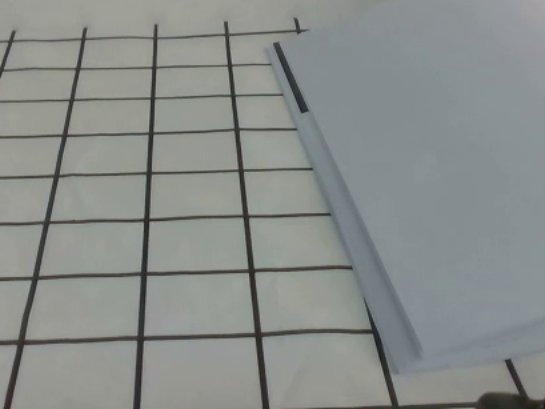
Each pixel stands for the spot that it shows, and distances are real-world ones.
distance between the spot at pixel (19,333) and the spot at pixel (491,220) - 21.9cm.
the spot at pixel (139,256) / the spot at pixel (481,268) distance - 15.9cm.
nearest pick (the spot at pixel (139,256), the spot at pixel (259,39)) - The spot at pixel (139,256).
